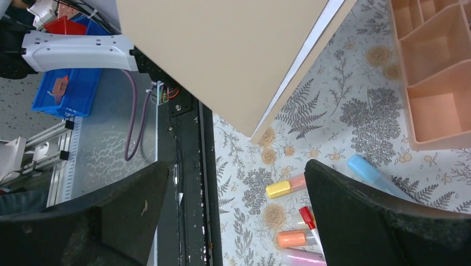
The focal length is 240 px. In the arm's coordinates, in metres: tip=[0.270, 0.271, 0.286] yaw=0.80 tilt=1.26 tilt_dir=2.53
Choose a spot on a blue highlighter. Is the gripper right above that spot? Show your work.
Blue highlighter: pixel (373, 177)
Spot straight below the gripper: (319, 199)
Error right in the picture ≈ 0.082 m
Error up in the picture ≈ 0.026 m
Picture right, in the arm's axes = (cos(yaw), sin(yaw)) = (cos(0.80), sin(0.80)) = (0.697, 0.717)
Picture up, in the arm's axes = (-sin(yaw), cos(yaw)) = (-0.717, 0.697)
Move = error right · picture right + error up · picture up = 0.082 · (0.697, 0.717) + 0.026 · (-0.717, 0.697) = (0.039, 0.077) m
Goal = tip + move = (0.270, 0.271) + (0.039, 0.077) = (0.309, 0.348) m
Length of the move = √(0.039² + 0.077²) = 0.086 m
Lined up (within 0.02 m)? 0.086 ≥ 0.02, so no
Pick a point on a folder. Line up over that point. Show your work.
Folder: pixel (237, 48)
Spot straight below the gripper: (319, 199)
Error right in the picture ≈ -0.011 m
Error up in the picture ≈ 0.112 m
Picture right, in the arm's axes = (cos(yaw), sin(yaw)) = (cos(0.80), sin(0.80)) = (0.697, 0.717)
Picture up, in the arm's axes = (-sin(yaw), cos(yaw)) = (-0.717, 0.697)
Move = error right · picture right + error up · picture up = -0.011 · (0.697, 0.717) + 0.112 · (-0.717, 0.697) = (-0.088, 0.070) m
Goal = tip + move = (0.270, 0.271) + (-0.088, 0.070) = (0.182, 0.341) m
Length of the move = √((-0.088)² + 0.070²) = 0.112 m
Already lined up (within 0.02 m)? 0.112 ≥ 0.02, so no
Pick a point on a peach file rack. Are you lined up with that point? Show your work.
Peach file rack: pixel (429, 21)
Spot straight below the gripper: (319, 199)
Error right in the picture ≈ 0.182 m
Error up in the picture ≈ 0.220 m
Picture right, in the arm's axes = (cos(yaw), sin(yaw)) = (cos(0.80), sin(0.80)) = (0.697, 0.717)
Picture up, in the arm's axes = (-sin(yaw), cos(yaw)) = (-0.717, 0.697)
Move = error right · picture right + error up · picture up = 0.182 · (0.697, 0.717) + 0.220 · (-0.717, 0.697) = (-0.031, 0.284) m
Goal = tip + move = (0.270, 0.271) + (-0.031, 0.284) = (0.239, 0.555) m
Length of the move = √((-0.031)² + 0.284²) = 0.286 m
Lined up (within 0.02 m)? 0.286 ≥ 0.02, so no
